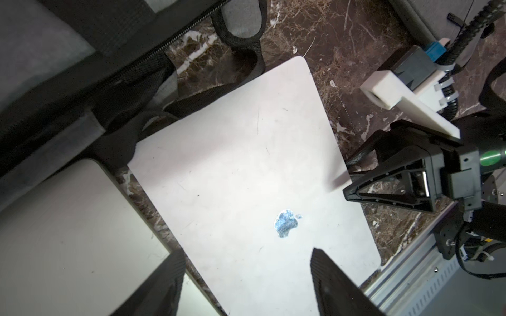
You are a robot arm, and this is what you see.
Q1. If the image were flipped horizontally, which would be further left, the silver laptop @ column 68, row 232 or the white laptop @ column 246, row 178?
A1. the white laptop

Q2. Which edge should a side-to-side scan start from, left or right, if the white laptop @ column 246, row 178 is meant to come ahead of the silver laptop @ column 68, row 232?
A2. right

